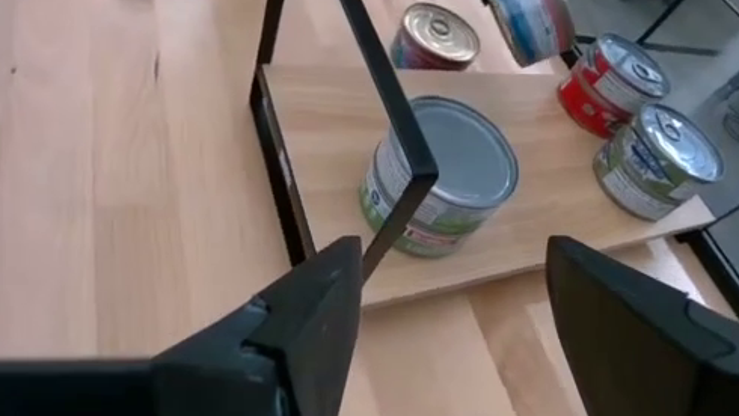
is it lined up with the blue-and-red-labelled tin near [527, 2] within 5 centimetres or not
no
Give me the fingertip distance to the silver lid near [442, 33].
approximately 41.4 centimetres
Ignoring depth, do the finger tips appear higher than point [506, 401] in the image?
yes
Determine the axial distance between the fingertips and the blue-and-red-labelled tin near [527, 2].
approximately 27.4 centimetres
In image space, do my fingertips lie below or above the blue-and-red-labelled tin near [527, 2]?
below
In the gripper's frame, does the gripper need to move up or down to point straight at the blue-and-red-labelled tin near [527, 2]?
up
